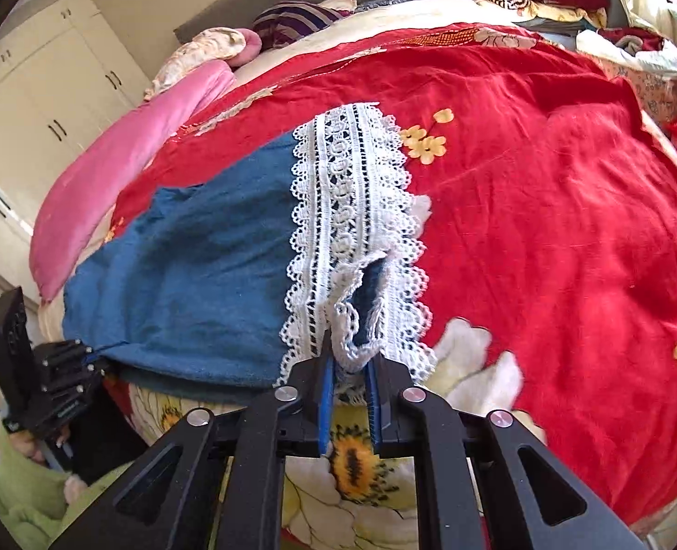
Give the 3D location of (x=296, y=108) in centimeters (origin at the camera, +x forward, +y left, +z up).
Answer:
(34.3, 6.0, 23.0)

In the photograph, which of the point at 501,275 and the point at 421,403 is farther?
the point at 501,275

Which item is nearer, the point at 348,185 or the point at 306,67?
the point at 348,185

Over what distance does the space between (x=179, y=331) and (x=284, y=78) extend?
1.846 ft

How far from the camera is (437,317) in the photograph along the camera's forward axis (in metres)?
0.128

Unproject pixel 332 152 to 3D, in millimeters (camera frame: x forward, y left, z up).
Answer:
(176, 4, 81)

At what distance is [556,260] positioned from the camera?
0.368 feet

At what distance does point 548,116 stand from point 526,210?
0.414 ft

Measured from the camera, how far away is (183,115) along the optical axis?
2.493 feet

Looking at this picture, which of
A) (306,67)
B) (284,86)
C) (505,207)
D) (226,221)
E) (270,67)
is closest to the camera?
(505,207)

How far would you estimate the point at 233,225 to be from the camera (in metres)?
0.191

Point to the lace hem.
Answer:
(349,209)

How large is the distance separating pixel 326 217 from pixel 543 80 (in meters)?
0.260

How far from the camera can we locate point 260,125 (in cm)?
35.1

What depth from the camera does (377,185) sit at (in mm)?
161

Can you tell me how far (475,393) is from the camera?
104mm

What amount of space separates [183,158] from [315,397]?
49.5cm

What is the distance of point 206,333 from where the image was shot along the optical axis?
6.54 inches
